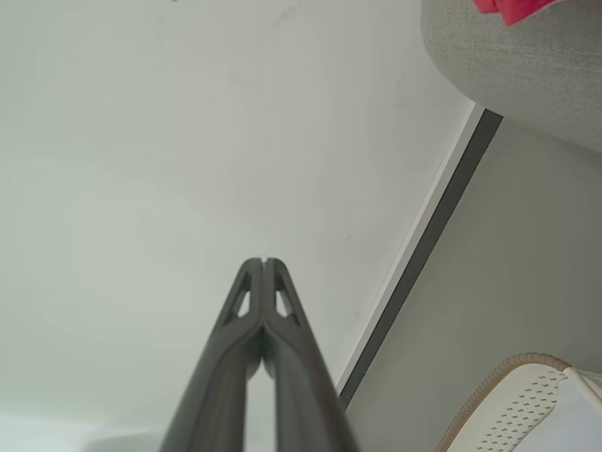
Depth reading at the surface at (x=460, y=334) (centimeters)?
69.1 centimeters
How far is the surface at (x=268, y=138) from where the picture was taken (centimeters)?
63.8 centimeters
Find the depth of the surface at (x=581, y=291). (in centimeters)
50.2 centimeters
